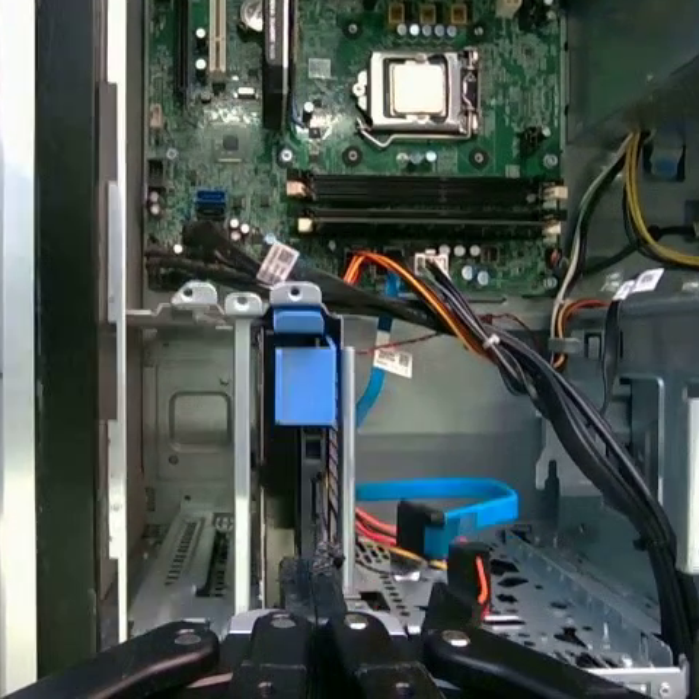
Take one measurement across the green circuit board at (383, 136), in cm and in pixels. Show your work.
Real size ≈ 24.4 cm
Opposite edges: (147, 136), (562, 136)
Size in pixels = 562 - 147 = 415 px
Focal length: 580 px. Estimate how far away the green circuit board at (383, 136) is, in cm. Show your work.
Depth = focal length * real size / size in pixels = 580 * 24.4 / 415 = 34.1 cm
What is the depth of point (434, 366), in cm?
35.7
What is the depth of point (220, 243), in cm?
28.0
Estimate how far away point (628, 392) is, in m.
0.345
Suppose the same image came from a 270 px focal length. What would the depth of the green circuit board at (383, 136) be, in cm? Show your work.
Depth = focal length * real size / size in pixels = 270 * 24.4 / 415 = 15.9 cm
